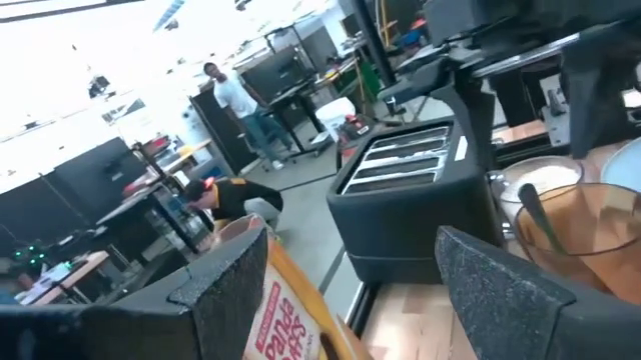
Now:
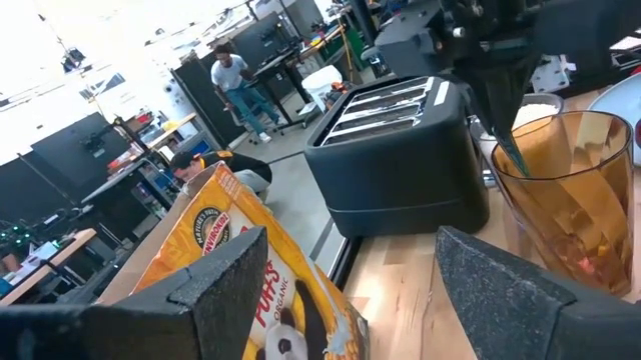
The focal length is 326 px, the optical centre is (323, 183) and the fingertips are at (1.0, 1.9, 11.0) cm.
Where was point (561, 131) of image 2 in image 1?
[583, 198]
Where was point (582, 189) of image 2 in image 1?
[605, 266]
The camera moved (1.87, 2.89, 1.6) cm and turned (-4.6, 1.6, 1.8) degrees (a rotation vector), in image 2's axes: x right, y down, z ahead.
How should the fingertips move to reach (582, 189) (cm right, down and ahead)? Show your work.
Match in image 1: (605, 266)
Lens distortion: small
Without the rotation = (605, 266) rotated by (4.6, -1.6, -1.8) degrees = (587, 229)
Shift in y = 229 − 189 = 40 px
Pixels from centre = 229 − 183 = 46 px
Depth = (focal length × move down − pixels from centre × move ahead) / shift = (326 × 2.89 − 46 × 1.6) / 40 = (942.14 − 73.6) / 40 = 868.54 / 40 = 21.7 cm
Right of the camera ≈ 17.5 cm
Down from the camera ≈ 0.4 cm
From the fingertips = (right, down, depth) − fingertips = (17.5, 0.4, 21.7) − (1.0, 1.9, 11.0) = (16.5, -1.5, 10.7) cm
Between the fingers? no
